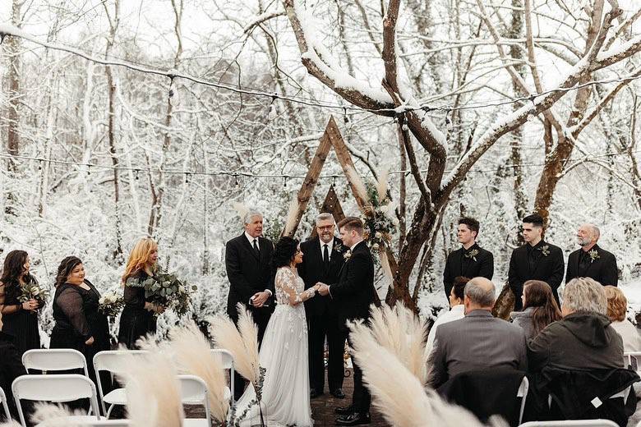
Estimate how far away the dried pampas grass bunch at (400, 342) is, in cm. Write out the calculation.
Endpoints: (371, 306), (427, 384)
Physical size ≈ 40.6 cm
Size in pixels = √((427 − 371)² + (384 − 306)²) = 96 px
Focal length ≈ 640 px
Distance = focal length × physical size / size in pixels = 640 × 40.6 / 96 = 270.7 cm
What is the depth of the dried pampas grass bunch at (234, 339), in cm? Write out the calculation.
Endpoints: (221, 314), (254, 384)
Physical size ≈ 32.0 cm
Size in pixels = √((254 − 221)² + (384 − 314)²) = 77 px
Distance = focal length × physical size / size in pixels = 640 × 32.0 / 77 = 266.0 cm
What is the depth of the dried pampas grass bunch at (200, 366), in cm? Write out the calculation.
Endpoints: (171, 328), (228, 413)
Physical size ≈ 33.8 cm
Size in pixels = √((228 − 171)² + (413 − 328)²) = 102 px
Distance = focal length × physical size / size in pixels = 640 × 33.8 / 102 = 212.1 cm
